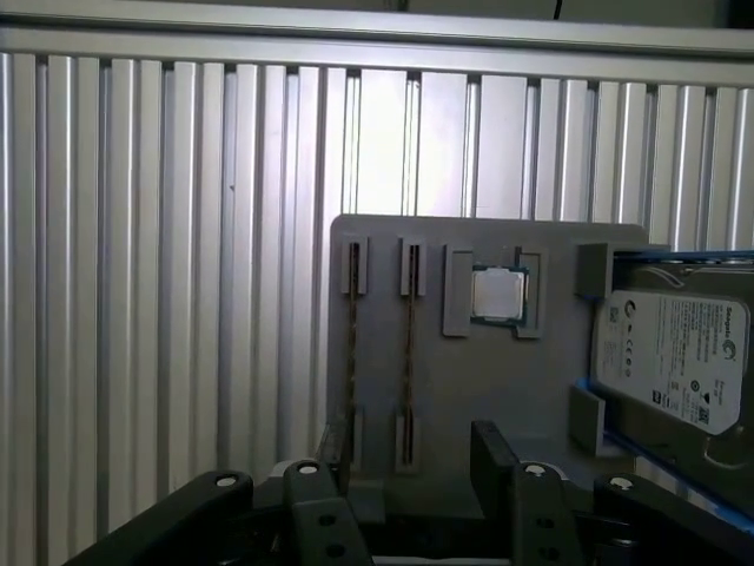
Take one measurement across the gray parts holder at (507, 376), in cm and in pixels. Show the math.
True size ≈ 17.0 cm
Edges: (328, 363), (587, 371)
Size in pixels = √((587 - 328)² + (371 - 363)²) = 259 px
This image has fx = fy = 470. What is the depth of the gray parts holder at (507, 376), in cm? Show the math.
Distance = focal length × true size / size in pixels = 470 × 17.0 / 259 = 30.8 cm
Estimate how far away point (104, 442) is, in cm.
30.8
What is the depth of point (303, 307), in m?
0.306
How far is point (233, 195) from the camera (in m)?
0.303
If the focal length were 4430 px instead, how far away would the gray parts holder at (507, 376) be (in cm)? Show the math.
Distance = focal length × true size / size in pixels = 4430 × 17.0 / 259 = 290.8 cm
